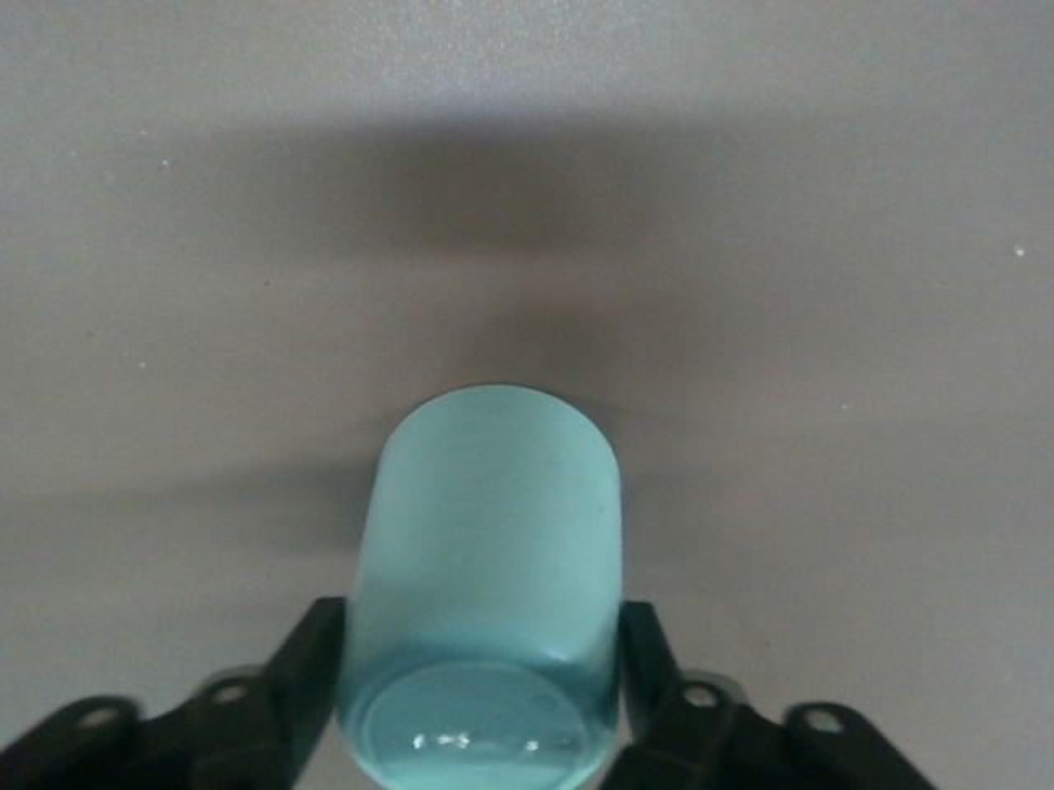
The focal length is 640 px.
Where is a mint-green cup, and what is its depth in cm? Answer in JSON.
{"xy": [478, 678], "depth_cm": 11.9}
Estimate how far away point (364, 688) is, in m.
0.121
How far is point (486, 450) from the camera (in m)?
0.158
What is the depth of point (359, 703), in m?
0.122
